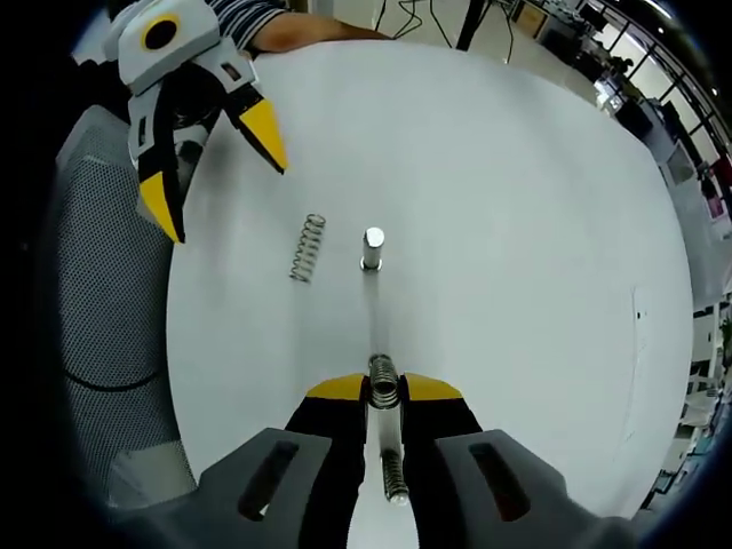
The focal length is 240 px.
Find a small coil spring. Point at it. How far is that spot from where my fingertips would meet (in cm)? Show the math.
Where the fingertips would meet: at (381, 382), depth ≈ 12.5 cm
Small coil spring: at (311, 235), depth ≈ 18.2 cm
Forward = object depth − fingertip depth = 18.2 − 12.5 = 5.7 cm
Right of the fingertips ≈ -5.3 cm
Down from the fingertips ≈ -9.0 cm
Total distance = √(forward² + right² + down²) = √(5.7² + (-5.3)² + (-9.0)²) = 11.9 cm
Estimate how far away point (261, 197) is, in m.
0.20
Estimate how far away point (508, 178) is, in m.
0.21
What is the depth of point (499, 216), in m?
0.20
